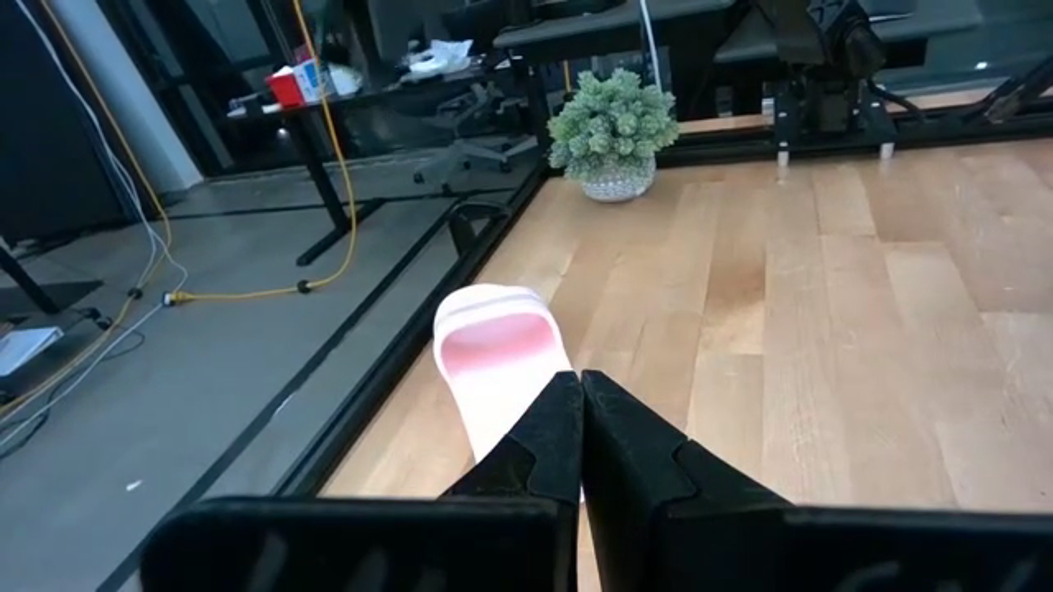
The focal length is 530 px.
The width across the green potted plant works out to 0.114 m.
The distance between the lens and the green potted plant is 0.576 m.
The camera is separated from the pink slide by 0.430 m.
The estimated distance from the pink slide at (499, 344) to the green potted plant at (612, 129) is 0.288 m.
